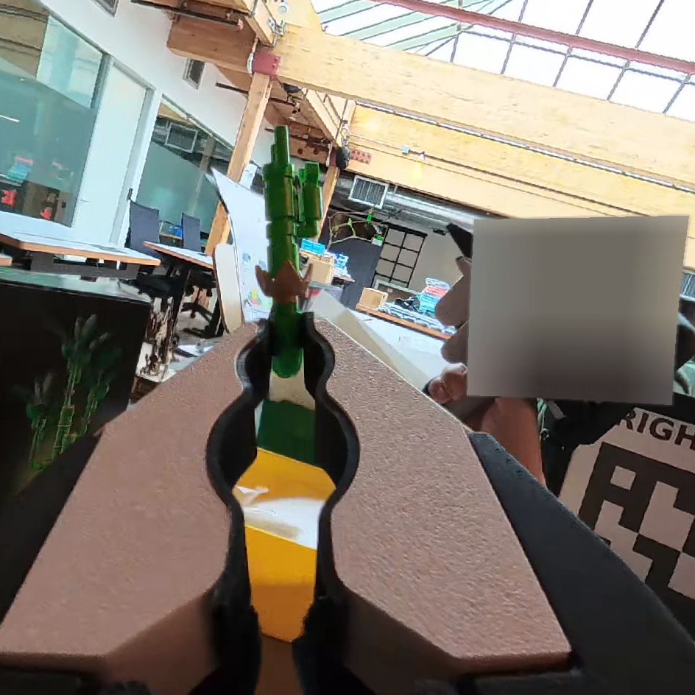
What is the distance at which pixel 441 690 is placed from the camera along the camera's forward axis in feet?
0.20

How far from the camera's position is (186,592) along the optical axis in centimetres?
6.8

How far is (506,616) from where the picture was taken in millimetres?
69

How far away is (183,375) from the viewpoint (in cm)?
10.8

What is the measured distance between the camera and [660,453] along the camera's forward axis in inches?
23.57

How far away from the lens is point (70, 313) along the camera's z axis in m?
0.42

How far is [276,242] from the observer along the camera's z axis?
5.58 inches

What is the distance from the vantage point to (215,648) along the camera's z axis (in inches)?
2.75

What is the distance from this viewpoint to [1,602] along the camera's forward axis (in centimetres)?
6.5
